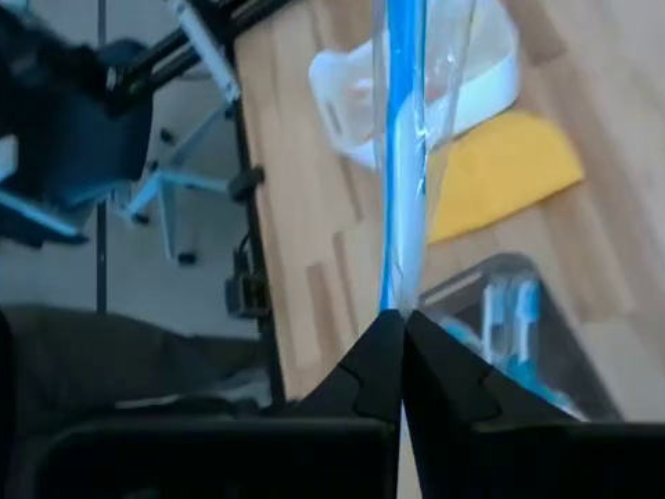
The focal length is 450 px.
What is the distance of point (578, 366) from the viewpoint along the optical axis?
369mm

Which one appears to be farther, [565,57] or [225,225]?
[225,225]

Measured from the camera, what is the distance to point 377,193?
510 mm

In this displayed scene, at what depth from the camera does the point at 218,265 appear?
1.69 m

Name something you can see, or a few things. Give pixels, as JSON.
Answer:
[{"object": "blue shaft", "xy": [401, 154]}]

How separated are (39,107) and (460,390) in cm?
171.2

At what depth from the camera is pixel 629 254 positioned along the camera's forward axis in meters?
0.37

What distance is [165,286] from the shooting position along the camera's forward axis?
1.80 metres

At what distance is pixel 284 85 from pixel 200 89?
5.002 ft

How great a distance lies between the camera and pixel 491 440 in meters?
0.05

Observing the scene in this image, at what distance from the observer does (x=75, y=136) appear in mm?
1411

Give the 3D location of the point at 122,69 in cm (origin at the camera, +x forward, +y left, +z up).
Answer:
(78.3, 35.7, 30.7)

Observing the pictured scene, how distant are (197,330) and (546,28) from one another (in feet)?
4.94

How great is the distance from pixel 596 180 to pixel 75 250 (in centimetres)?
228.6

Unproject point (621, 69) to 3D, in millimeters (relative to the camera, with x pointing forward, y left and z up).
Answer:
(406, -274, 170)

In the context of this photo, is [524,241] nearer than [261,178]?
Yes

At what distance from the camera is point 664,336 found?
1.124 ft

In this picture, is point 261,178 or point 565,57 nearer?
point 565,57
